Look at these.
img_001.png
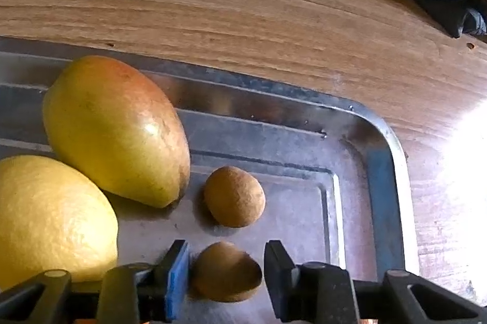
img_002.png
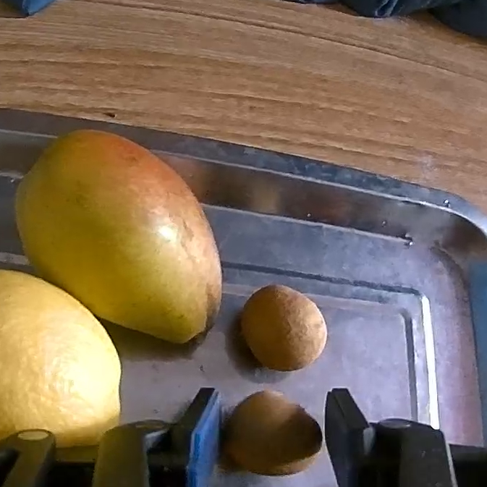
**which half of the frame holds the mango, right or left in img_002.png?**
left

